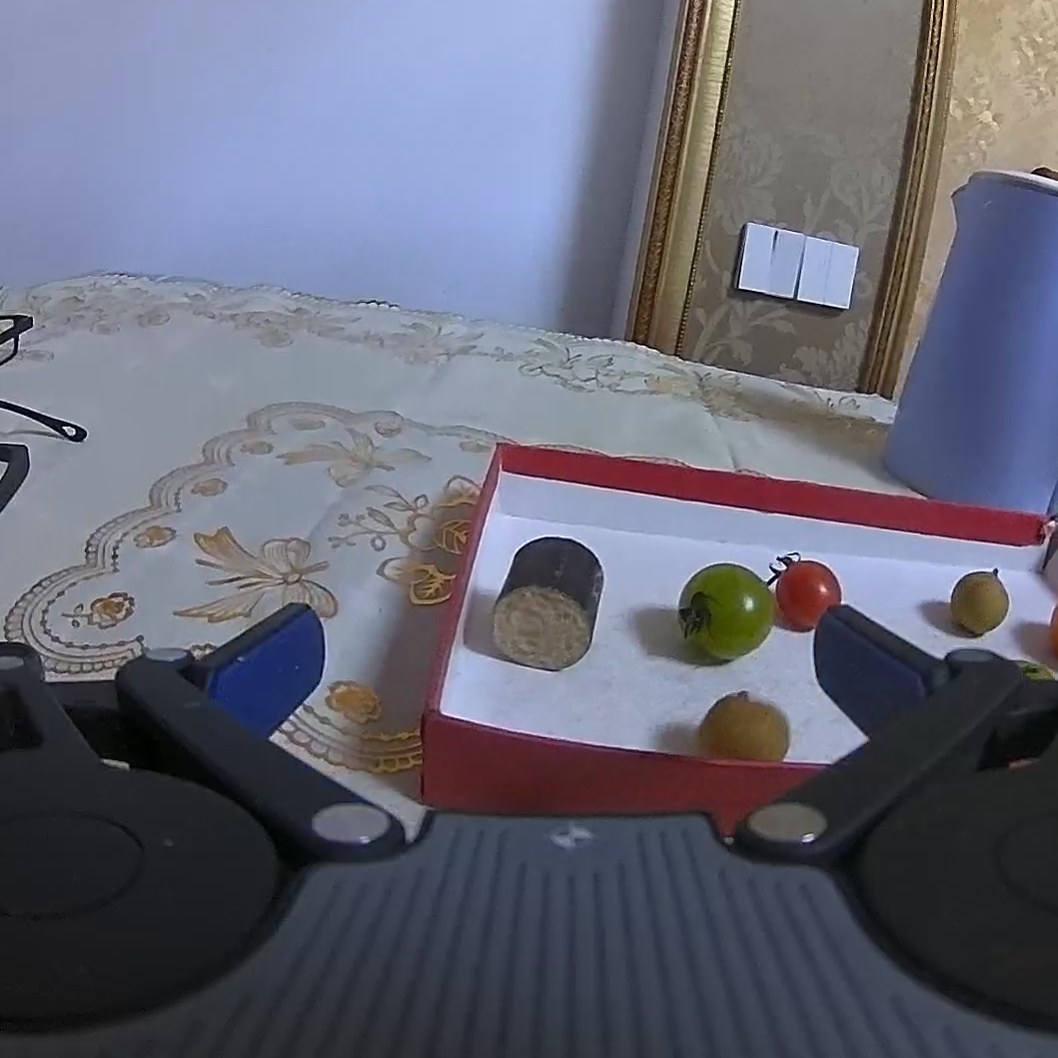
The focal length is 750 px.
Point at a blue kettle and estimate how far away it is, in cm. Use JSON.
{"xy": [1032, 343], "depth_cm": 41.3}
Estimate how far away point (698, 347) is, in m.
0.990
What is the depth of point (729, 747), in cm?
19.2
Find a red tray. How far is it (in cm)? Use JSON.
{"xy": [752, 488], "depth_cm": 35.0}
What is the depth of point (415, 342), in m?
0.627
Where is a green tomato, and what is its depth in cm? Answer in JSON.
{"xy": [727, 612], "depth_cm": 25.0}
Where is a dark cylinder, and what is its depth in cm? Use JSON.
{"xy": [547, 617], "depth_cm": 23.6}
